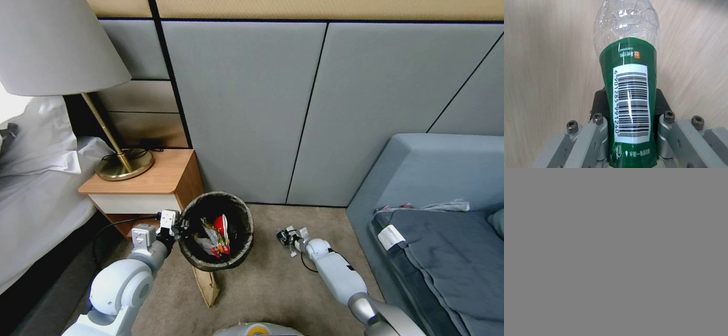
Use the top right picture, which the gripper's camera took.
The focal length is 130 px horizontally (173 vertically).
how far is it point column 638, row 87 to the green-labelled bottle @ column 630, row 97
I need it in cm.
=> roughly 0.8cm
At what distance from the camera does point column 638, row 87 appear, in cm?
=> roughly 8.9cm
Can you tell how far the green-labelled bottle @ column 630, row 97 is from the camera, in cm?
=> roughly 8.8cm
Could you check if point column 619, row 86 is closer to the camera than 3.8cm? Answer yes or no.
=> no
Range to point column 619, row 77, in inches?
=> roughly 3.6in
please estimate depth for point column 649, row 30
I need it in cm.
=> roughly 10.6cm
